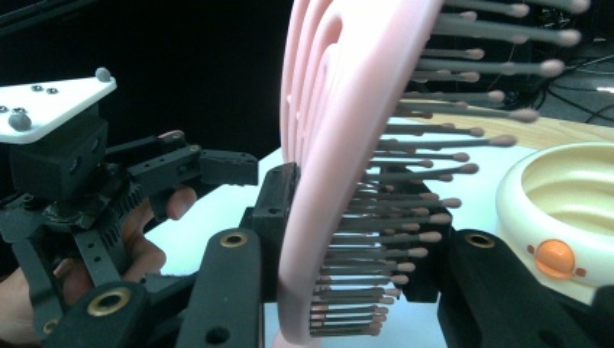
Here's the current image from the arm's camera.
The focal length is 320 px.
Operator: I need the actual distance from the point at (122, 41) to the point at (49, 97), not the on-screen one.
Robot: 92.4 centimetres.
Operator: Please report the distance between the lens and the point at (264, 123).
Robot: 126.4 centimetres.
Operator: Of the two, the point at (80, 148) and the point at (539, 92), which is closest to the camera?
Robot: The point at (80, 148).
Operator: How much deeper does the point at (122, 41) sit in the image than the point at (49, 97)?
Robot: 75.3 centimetres.
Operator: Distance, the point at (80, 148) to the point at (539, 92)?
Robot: 185.2 centimetres.
